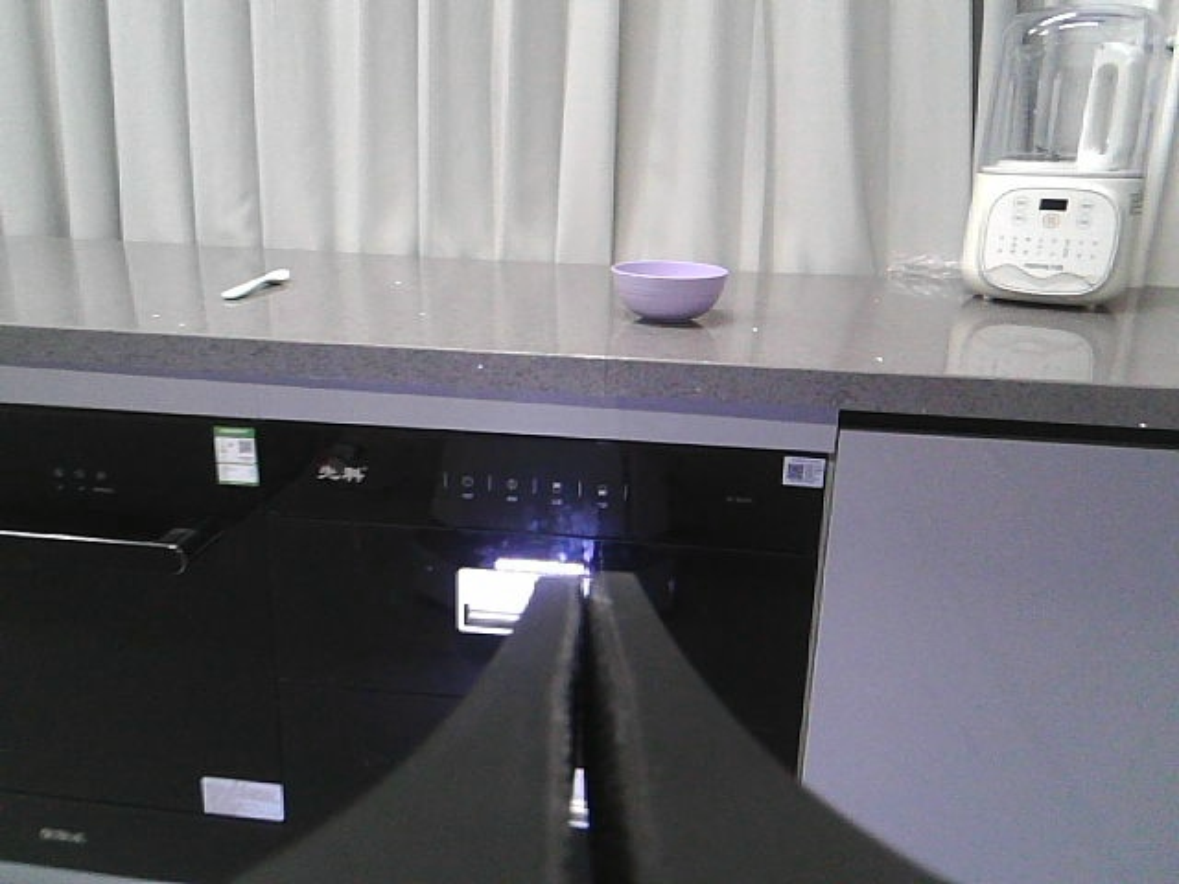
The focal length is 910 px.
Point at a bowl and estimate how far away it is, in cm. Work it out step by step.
Pixel: (660, 290)
Endpoints: (618, 290), (721, 290)
Size in the image = 721 − 618 = 103 px
Real size ≈ 11.4 cm
Depth = focal length × real size ÷ size in the image = 910 × 11.4 ÷ 103 = 100.7 cm
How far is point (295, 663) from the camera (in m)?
1.027
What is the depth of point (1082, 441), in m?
0.846
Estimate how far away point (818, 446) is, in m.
0.883
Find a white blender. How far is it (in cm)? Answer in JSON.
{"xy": [1062, 148], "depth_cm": 120.0}
